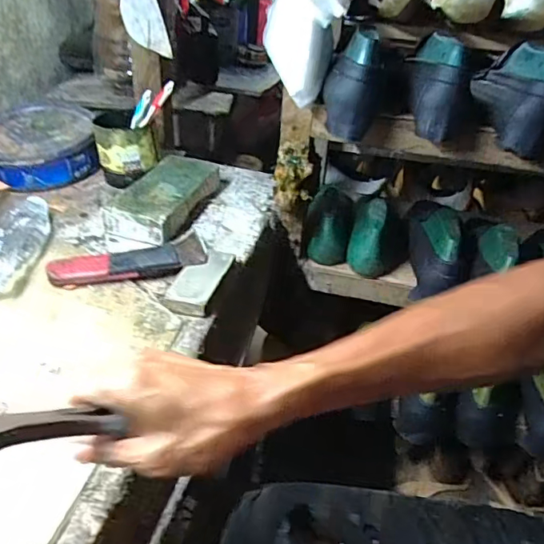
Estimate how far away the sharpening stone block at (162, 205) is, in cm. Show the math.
Opposite edges: (112, 238), (215, 164)
Physical span ≈ 17.9 cm
Span in the image = √((215 - 112)² + (238 - 164)²) = 127 px
Focal length ≈ 510 px
Distance from the camera = focal length × physical span / span in the image = 510 × 17.9 / 127 = 71.9 cm
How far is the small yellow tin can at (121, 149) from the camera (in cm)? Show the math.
Opposite edges: (125, 111), (125, 188)
Physical span ≈ 11.5 cm
Span in the image = 188 - 111 = 77 px
Distance from the camera = focal length × physical span / span in the image = 510 × 11.5 / 77 = 76.2 cm
